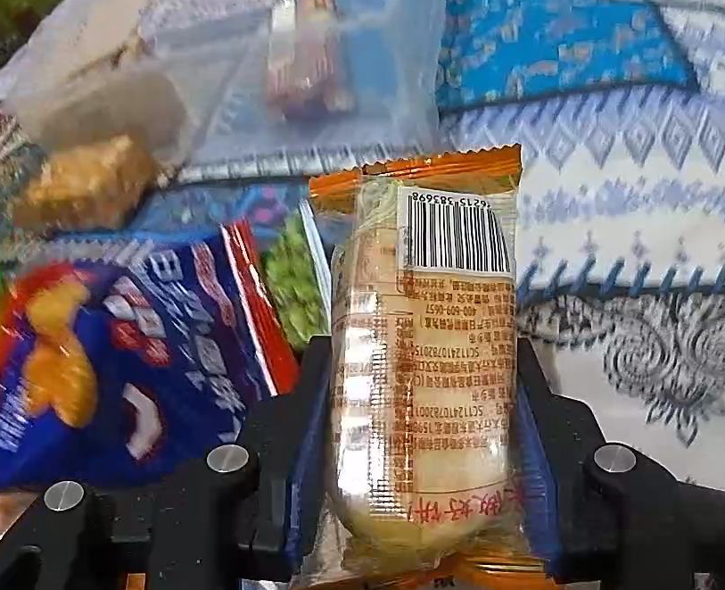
Tell me the distance from the viewpoint to point 253,213. I need it in cm.
24.7
Would you say point 595,83 or point 721,347 is farther from the camera?
point 595,83
For this image, determine the depth of point 328,124. I need it in cm.
24.5
Could you estimate how far point 561,482 is from the camera, in cm?
7.6
